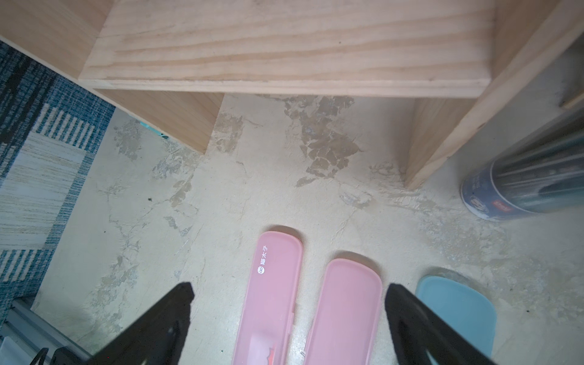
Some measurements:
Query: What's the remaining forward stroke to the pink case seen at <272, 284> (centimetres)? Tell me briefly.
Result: Roughly 14.6 cm ahead of the tips.
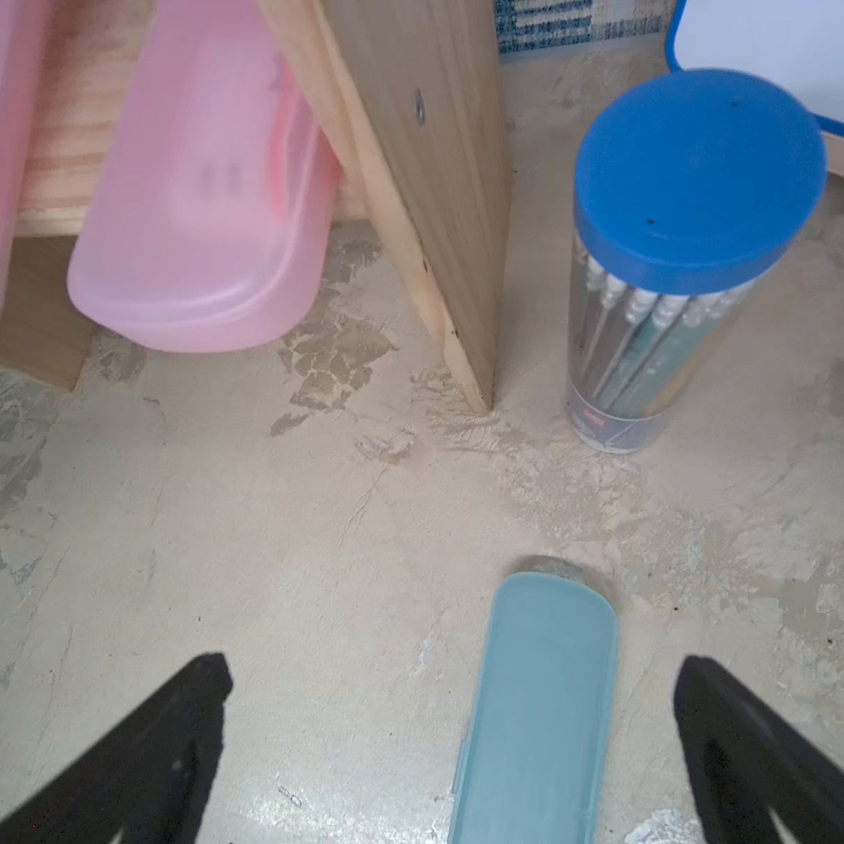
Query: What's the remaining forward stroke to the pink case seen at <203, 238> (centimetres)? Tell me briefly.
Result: Roughly 7.7 cm ahead of the tips.
